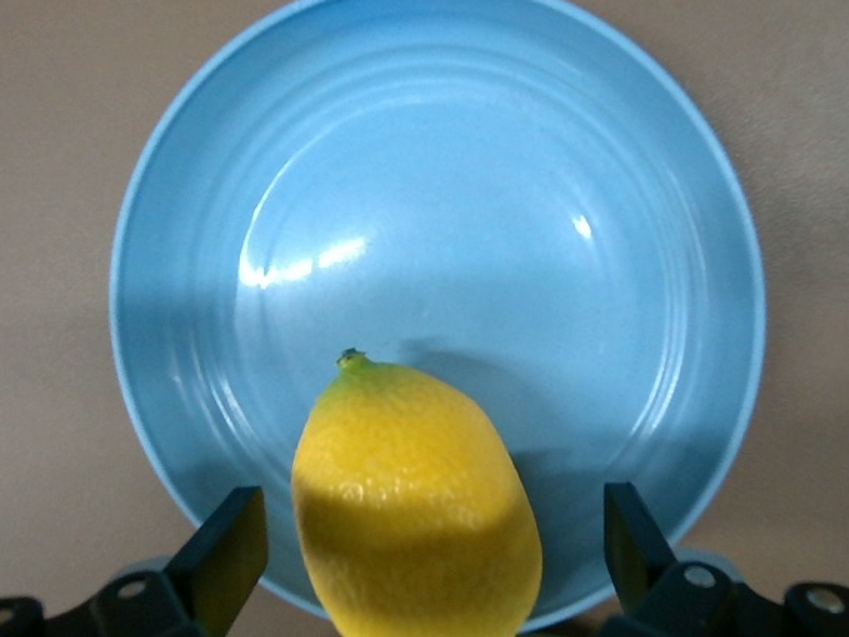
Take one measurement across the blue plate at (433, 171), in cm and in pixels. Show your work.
Actual size ≈ 19.7 cm
Opposite edges: (111, 276), (763, 317)
Size in pixels = √((763 - 111)² + (317 - 276)²) = 653 px
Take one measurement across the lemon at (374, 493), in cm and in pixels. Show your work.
Actual size ≈ 6.1 cm
Opposite edges: (292, 493), (523, 493)
Size in pixels = 523 - 292 = 231 px
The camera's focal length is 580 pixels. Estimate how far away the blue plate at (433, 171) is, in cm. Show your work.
Depth = focal length · actual size / size in pixels = 580 · 19.7 / 653 = 17.5 cm
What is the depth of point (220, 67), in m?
0.169
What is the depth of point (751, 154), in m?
0.173
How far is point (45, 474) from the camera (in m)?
0.228
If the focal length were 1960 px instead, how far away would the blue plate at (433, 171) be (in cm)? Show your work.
Depth = focal length · actual size / size in pixels = 1960 · 19.7 / 653 = 59.1 cm
